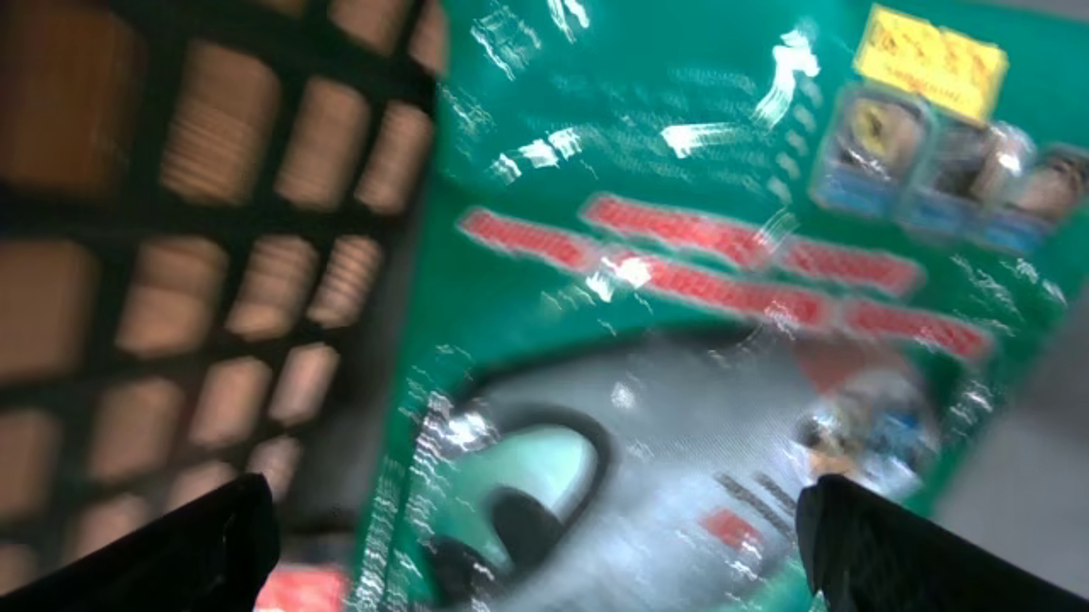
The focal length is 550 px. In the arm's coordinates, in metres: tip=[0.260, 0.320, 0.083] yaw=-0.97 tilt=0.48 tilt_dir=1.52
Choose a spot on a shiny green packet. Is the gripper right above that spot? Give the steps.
Shiny green packet: at (683, 306)
Where the gripper would land: (587, 446)
Error right in the image ≈ 0.019 m
Error up in the image ≈ 0.031 m
Image right, in the arm's axes = (cos(yaw), sin(yaw)) = (cos(-0.97), sin(-0.97)) = (0.565, -0.825)
Image up, in the arm's axes = (-sin(yaw), cos(yaw)) = (0.825, 0.565)
Move = error right × image right + error up × image up = 0.019 × (0.565, -0.825) + 0.031 × (0.825, 0.565) = (0.036, 0.002) m
New position = tip + move = (0.260, 0.320) + (0.036, 0.002) = (0.296, 0.322) m
Distance to move = √(0.036² + 0.002²) = 0.036 m
Lined up (within 0.02 m)? 0.036 ≥ 0.02, so no
